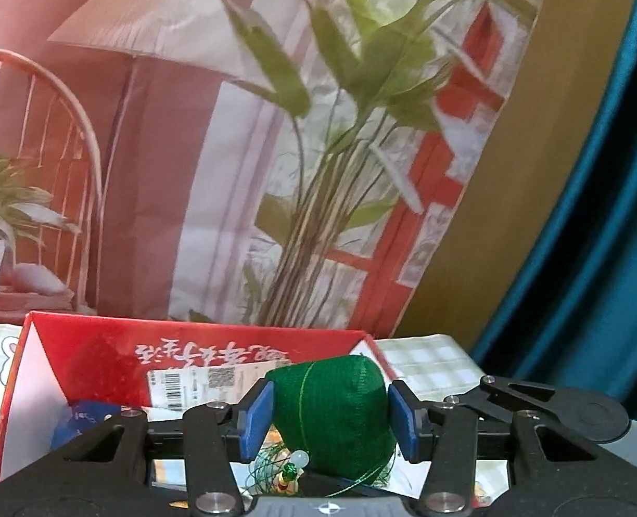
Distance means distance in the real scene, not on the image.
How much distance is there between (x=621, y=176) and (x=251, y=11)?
2.291ft

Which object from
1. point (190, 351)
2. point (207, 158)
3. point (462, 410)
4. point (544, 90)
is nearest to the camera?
point (462, 410)

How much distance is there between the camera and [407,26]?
1.431 ft

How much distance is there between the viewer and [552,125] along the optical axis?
591mm

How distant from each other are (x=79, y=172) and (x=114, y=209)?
7.0cm

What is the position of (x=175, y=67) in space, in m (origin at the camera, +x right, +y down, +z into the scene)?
(-0.165, -0.225, 0.391)

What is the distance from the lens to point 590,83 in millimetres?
563

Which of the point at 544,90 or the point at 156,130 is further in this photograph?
the point at 544,90

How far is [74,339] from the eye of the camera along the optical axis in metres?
0.260

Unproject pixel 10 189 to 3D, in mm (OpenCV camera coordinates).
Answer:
(-400, -101, 382)

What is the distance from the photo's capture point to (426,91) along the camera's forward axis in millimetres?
491

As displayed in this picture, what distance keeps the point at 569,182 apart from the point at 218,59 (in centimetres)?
67.0

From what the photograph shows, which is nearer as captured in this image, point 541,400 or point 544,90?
point 541,400

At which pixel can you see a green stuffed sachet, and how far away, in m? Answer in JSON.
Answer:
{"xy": [332, 412], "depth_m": 0.138}

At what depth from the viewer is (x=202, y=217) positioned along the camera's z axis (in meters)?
0.496

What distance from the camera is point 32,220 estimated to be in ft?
1.352

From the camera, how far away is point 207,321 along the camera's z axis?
1.886 ft

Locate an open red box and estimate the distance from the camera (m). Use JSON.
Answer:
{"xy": [46, 345], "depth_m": 0.250}

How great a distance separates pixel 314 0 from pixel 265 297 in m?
0.423
